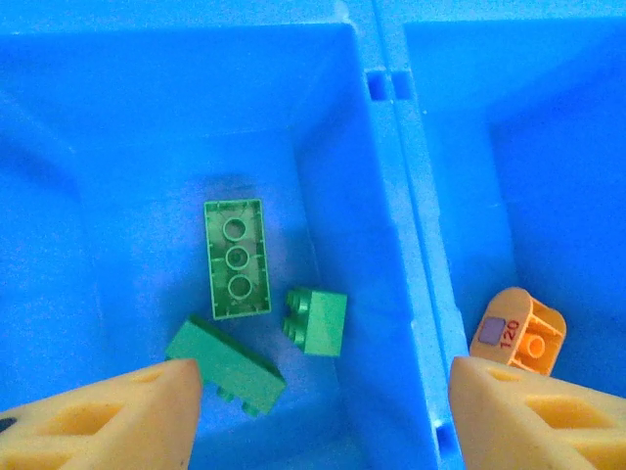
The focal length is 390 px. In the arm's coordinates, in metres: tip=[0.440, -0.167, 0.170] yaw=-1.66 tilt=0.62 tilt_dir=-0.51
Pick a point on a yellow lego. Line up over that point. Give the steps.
Yellow lego: at (520, 333)
Spot straight below the gripper: (255, 319)
Gap right in the picture ≈ 0.157 m
Gap up in the picture ≈ -0.009 m
Picture right, in the arm's axes = (cos(yaw), sin(yaw)) = (cos(-1.66), sin(-1.66)) = (-0.089, -0.996)
Picture up, in the arm's axes = (-sin(yaw), cos(yaw)) = (0.996, -0.089)
Move = gap right × picture right + gap up × picture up = 0.157 × (-0.089, -0.996) + (-0.009) × (0.996, -0.089) = (-0.023, -0.156) m
New position = tip + move = (0.440, -0.167) + (-0.023, -0.156) = (0.417, -0.323) m
Length of the move = √((-0.023)² + (-0.156)²) = 0.158 m
Already lined up (within 0.02 m)? 0.158 ≥ 0.02, so no
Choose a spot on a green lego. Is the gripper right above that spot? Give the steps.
Green lego: at (242, 374)
Spot straight below the gripper: (255, 319)
Gap right in the picture ≈ -0.010 m
Gap up in the picture ≈ -0.025 m
Picture right, in the arm's axes = (cos(yaw), sin(yaw)) = (cos(-1.66), sin(-1.66)) = (-0.089, -0.996)
Picture up, in the arm's axes = (-sin(yaw), cos(yaw)) = (0.996, -0.089)
Move = gap right × picture right + gap up × picture up = -0.010 × (-0.089, -0.996) + (-0.025) × (0.996, -0.089) = (-0.024, 0.012) m
New position = tip + move = (0.440, -0.167) + (-0.024, 0.012) = (0.416, -0.155) m
Length of the move = √((-0.024)² + 0.012²) = 0.027 m
Lined up (within 0.02 m)? 0.027 ≥ 0.02, so no
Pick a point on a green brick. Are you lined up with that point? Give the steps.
Green brick: at (314, 325)
Spot straight below the gripper: (255, 319)
Gap right in the picture ≈ 0.025 m
Gap up in the picture ≈ 0.000 m
Picture right, in the arm's axes = (cos(yaw), sin(yaw)) = (cos(-1.66), sin(-1.66)) = (-0.089, -0.996)
Picture up, in the arm's axes = (-sin(yaw), cos(yaw)) = (0.996, -0.089)
Move = gap right × picture right + gap up × picture up = 0.025 × (-0.089, -0.996) + 0.000 × (0.996, -0.089) = (-0.002, -0.025) m
New position = tip + move = (0.440, -0.167) + (-0.002, -0.025) = (0.438, -0.192) m
Length of the move = √((-0.002)² + (-0.025)²) = 0.025 m
Lined up (within 0.02 m)? 0.025 ≥ 0.02, so no
